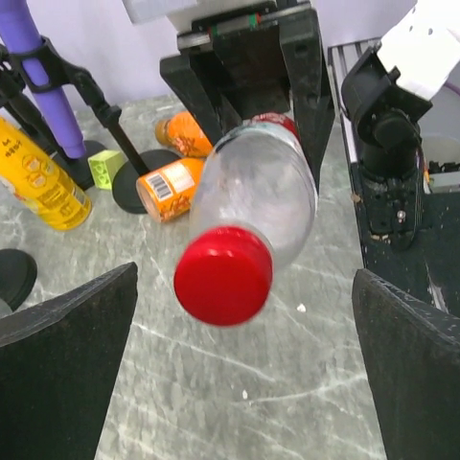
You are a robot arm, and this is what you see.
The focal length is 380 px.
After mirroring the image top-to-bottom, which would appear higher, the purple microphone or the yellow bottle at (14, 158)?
the yellow bottle
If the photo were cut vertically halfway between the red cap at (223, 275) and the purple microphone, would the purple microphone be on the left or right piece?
left
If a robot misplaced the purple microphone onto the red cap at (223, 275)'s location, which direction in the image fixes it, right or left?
left
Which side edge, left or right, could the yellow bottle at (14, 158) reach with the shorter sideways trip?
left
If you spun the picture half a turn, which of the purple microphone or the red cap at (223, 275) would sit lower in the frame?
the purple microphone
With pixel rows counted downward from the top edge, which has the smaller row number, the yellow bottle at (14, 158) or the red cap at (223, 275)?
the yellow bottle
